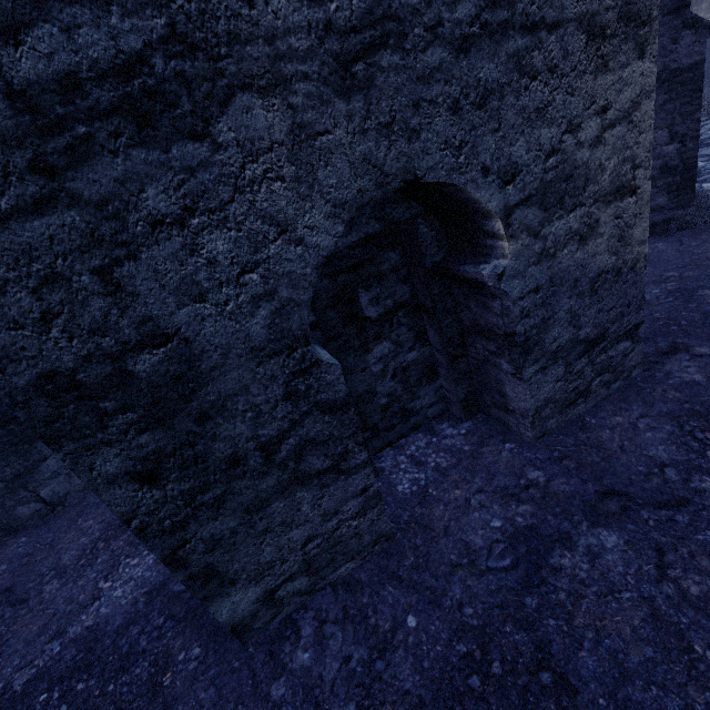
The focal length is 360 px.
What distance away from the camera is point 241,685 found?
1.88 meters

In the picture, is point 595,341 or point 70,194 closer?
point 70,194

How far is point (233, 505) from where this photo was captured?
1.74 m

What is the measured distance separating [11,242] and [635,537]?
3000 mm

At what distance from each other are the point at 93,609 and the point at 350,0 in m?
3.87

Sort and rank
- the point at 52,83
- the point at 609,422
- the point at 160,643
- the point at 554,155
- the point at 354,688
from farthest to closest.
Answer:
1. the point at 609,422
2. the point at 160,643
3. the point at 554,155
4. the point at 354,688
5. the point at 52,83

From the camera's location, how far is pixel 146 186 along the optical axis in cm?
121

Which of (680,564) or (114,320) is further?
(680,564)

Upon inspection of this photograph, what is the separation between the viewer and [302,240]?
1472 millimetres

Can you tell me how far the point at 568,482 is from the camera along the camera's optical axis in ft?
7.48

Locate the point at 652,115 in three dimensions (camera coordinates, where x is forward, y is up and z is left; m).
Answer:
(2.05, 1.38, -1.72)

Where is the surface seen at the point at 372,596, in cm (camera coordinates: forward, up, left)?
(206, -140, -10)

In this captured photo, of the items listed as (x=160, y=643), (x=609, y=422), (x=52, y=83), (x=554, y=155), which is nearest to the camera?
(x=52, y=83)

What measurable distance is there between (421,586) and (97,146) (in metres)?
2.48

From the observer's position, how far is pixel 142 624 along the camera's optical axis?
2.36m

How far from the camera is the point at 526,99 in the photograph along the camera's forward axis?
5.53 ft

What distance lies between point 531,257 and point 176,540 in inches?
92.7

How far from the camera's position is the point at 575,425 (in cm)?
264

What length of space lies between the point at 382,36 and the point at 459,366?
207cm

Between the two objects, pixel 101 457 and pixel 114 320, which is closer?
pixel 114 320

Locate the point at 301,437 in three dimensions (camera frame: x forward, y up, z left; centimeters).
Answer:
(177, -41, 27)

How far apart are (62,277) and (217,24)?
973 millimetres

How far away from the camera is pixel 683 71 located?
13.3ft
